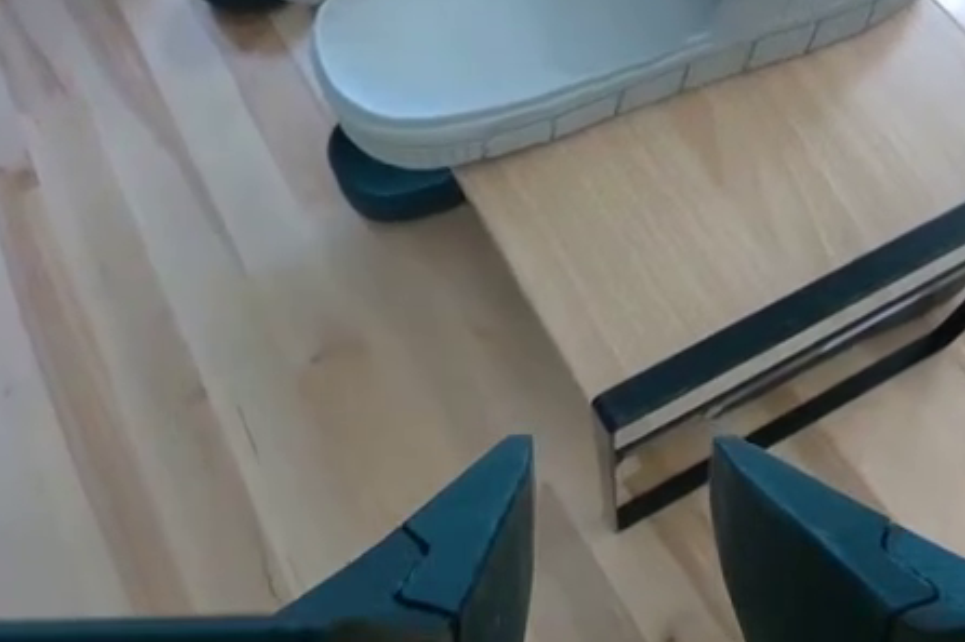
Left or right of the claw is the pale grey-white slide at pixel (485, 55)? left
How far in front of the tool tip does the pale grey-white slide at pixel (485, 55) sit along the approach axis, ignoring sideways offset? 16.4 cm
